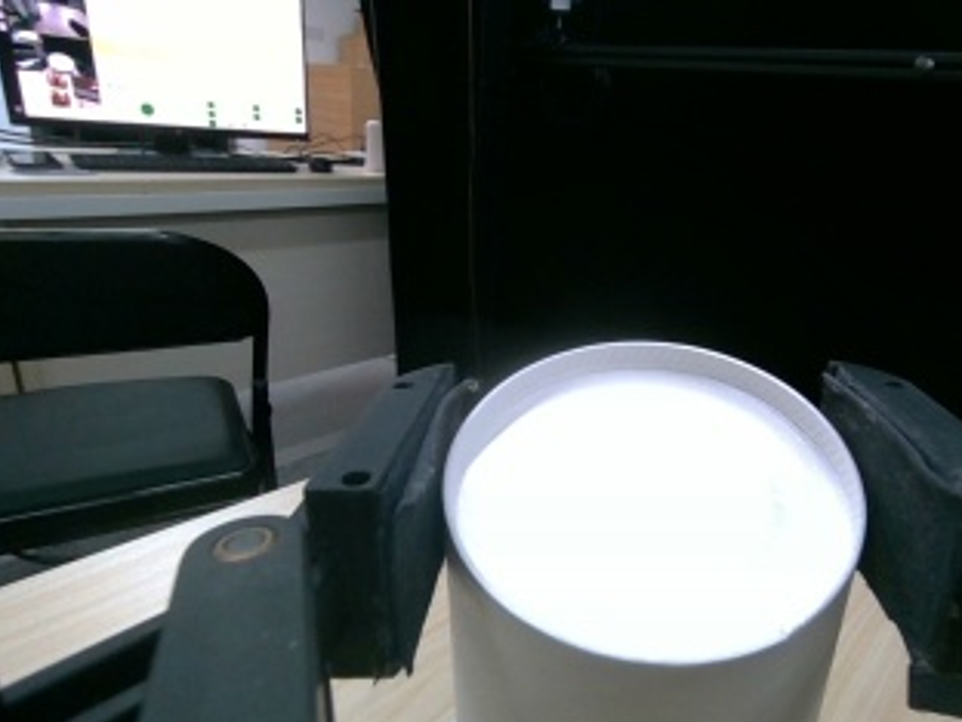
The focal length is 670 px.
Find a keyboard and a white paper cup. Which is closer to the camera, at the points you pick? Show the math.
Keyboard: pixel (97, 161), depth: about 138.9 cm
White paper cup: pixel (655, 516), depth: about 8.4 cm
Depths: 8.4 < 138.9
Closer to the camera: white paper cup
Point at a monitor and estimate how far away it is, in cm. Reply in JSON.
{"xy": [161, 72], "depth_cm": 151.0}
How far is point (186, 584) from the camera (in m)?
0.06
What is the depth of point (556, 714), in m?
0.07
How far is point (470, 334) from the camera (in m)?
1.61
